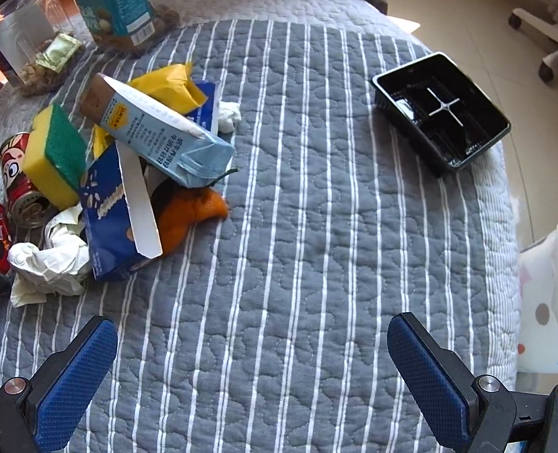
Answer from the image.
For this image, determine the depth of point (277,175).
I'd estimate 23.5 cm.
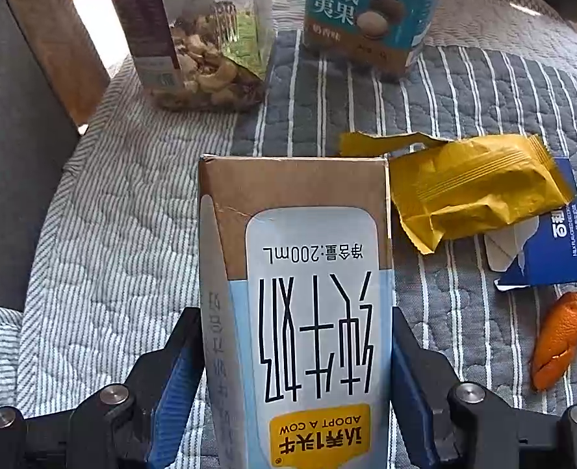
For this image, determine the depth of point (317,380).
I'd estimate 8.9 cm.
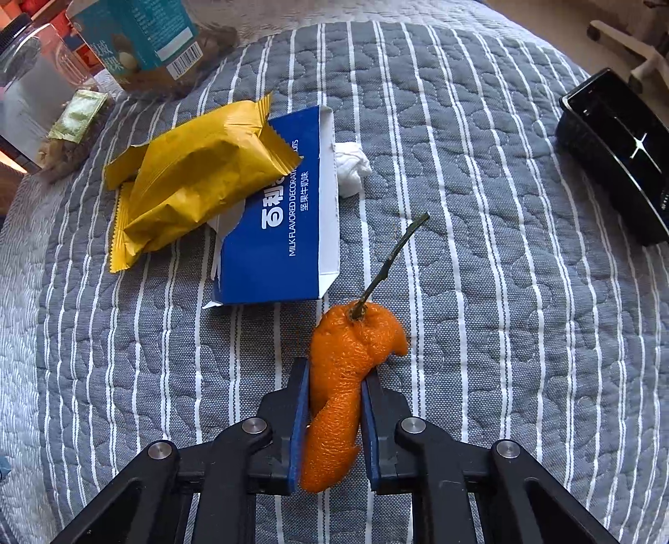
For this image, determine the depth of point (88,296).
I'd estimate 13.6 cm.
